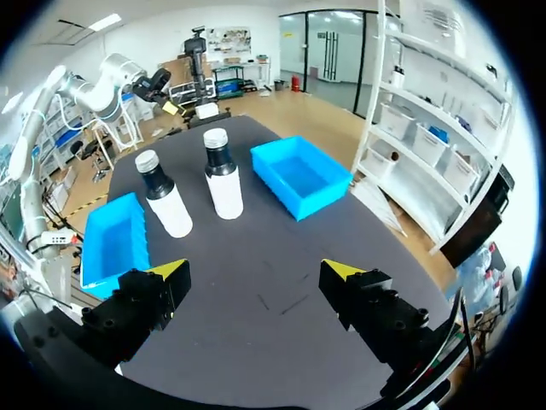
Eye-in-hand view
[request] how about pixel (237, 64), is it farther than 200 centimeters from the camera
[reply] Yes
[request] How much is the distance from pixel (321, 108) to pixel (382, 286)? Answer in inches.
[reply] 147.8 inches
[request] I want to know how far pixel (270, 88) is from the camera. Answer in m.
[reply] 4.005 meters
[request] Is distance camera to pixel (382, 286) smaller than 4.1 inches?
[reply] Yes
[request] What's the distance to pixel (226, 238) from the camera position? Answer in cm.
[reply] 36.9 centimeters
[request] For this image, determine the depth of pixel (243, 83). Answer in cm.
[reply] 372.2 centimeters
